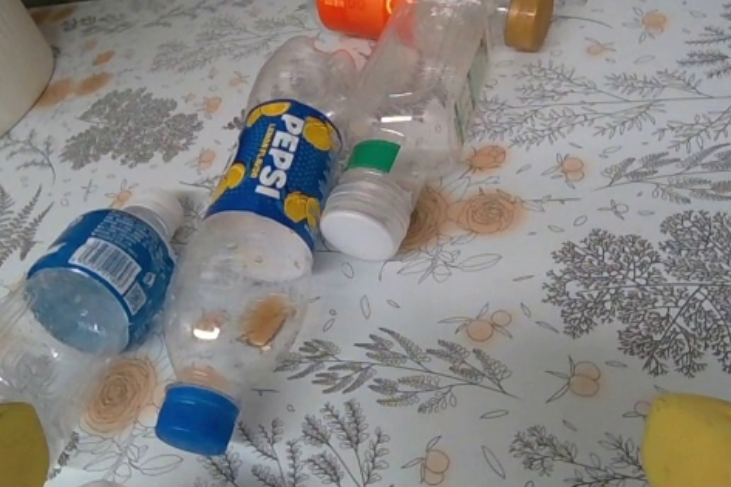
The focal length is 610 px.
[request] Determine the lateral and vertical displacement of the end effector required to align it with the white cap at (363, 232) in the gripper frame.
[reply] right: 0.5 inches, down: 2.4 inches
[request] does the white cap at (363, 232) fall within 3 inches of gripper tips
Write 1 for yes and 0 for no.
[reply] 0
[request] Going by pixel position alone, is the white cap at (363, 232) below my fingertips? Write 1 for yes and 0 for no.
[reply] 0
